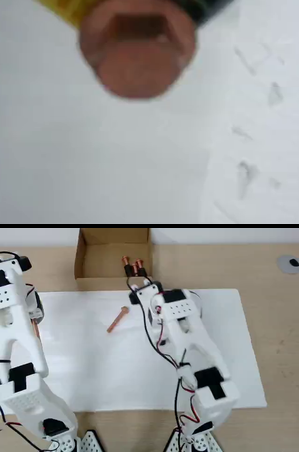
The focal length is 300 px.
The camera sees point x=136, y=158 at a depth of twenty-three centimetres.
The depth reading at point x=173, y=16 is eight centimetres.
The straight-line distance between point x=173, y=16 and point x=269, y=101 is sixteen centimetres.
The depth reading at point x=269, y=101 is twenty-one centimetres.
